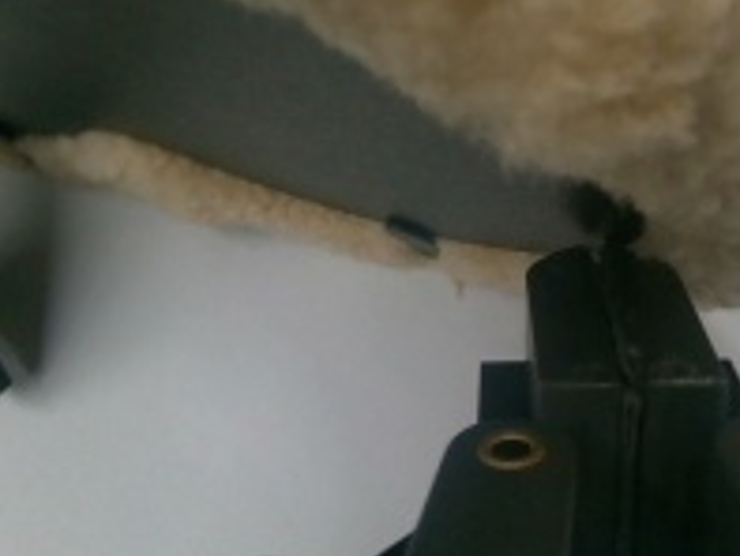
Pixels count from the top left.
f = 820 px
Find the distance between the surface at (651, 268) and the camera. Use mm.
Depth: 100 millimeters.
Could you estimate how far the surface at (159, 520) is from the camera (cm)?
The surface at (159, 520) sits about 17.4 centimeters away.
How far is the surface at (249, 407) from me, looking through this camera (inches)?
Maybe 7.0 inches.
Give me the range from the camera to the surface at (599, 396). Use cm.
Somewhere near 7.8 centimeters.
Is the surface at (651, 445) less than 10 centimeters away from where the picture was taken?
Yes
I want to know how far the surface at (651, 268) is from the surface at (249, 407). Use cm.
Best guess: 10.3 centimeters.
